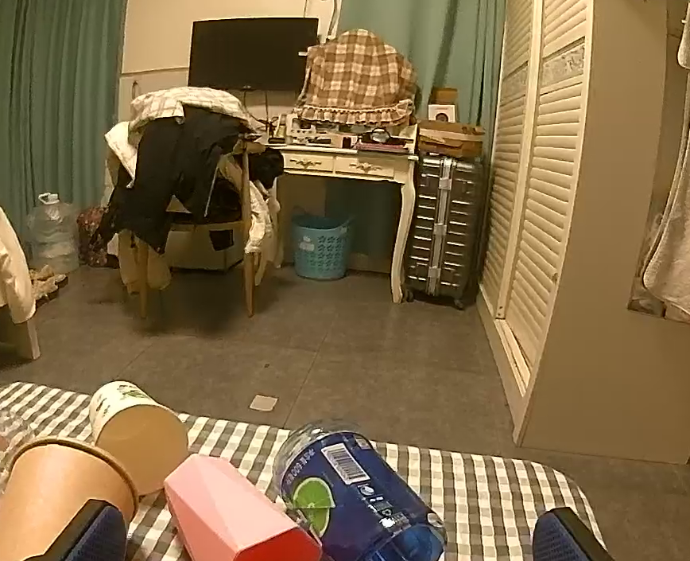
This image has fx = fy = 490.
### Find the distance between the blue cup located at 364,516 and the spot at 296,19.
approximately 8.7 ft

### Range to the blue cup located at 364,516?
approximately 0.8 ft

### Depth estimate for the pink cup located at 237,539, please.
approximately 0.7 ft

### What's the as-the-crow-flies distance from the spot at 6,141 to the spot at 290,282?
approximately 7.8 ft

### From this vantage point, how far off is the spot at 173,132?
approximately 4.8 ft

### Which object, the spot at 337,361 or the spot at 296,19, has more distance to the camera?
the spot at 296,19

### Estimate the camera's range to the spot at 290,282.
approximately 8.0 ft

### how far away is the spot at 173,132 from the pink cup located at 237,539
approximately 4.9 ft

